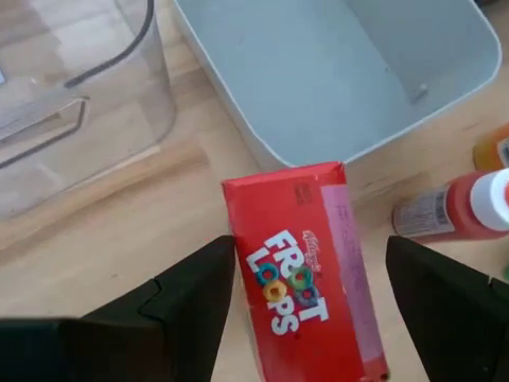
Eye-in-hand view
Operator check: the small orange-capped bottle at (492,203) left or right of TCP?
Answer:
Right, I think.
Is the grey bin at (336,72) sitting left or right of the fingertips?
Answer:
Confirmed: right.
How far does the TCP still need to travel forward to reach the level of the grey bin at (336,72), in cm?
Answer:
Still 17 cm.
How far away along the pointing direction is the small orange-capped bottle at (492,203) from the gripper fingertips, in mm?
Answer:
It's 44 mm.
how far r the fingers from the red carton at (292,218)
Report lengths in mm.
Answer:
It's 18 mm.
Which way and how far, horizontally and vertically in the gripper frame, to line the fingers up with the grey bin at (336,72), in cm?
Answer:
It's 3 cm right and 5 cm up.
